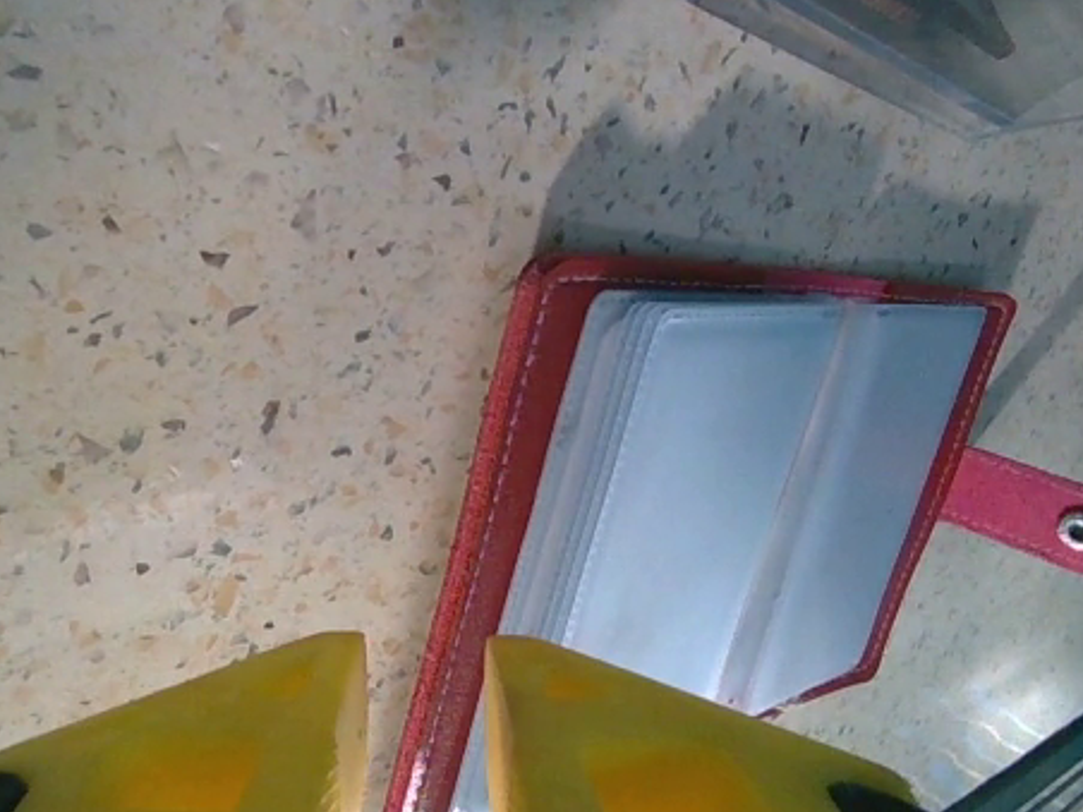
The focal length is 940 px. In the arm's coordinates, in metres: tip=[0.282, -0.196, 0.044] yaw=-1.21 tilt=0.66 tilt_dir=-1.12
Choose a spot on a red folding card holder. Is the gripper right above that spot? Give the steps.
Red folding card holder: pixel (1069, 523)
Where the gripper would land: (262, 527)
Offset right in the picture ≈ 0.195 m
Offset up in the picture ≈ -0.064 m
Picture right, in the arm's axes = (cos(yaw), sin(yaw)) = (cos(-1.21), sin(-1.21)) = (0.353, -0.936)
Picture up, in the arm's axes = (-sin(yaw), cos(yaw)) = (0.936, 0.353)
Move = offset right × picture right + offset up × picture up = 0.195 × (0.353, -0.936) + (-0.064) × (0.936, 0.353) = (0.009, -0.205) m
Target = tip + move = (0.282, -0.196) + (0.009, -0.205) = (0.291, -0.401) m
Length of the move = √(0.009² + (-0.205)²) = 0.205 m
Lined up (within 0.02 m)? 0.205 ≥ 0.02, so no
